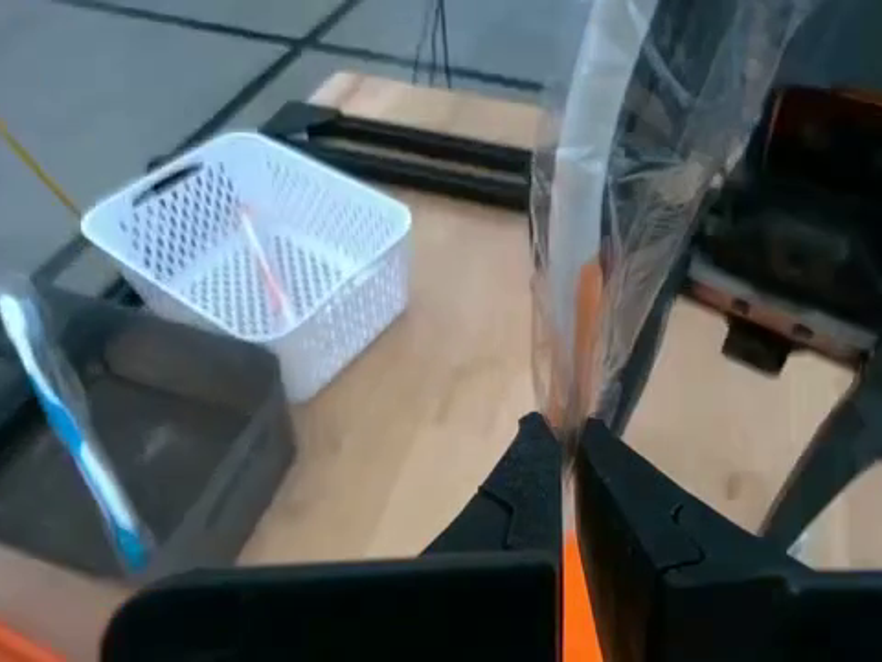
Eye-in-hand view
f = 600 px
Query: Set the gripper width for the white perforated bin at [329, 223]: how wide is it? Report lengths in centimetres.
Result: 20.3 cm
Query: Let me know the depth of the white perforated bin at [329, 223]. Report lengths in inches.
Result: 19.2 in
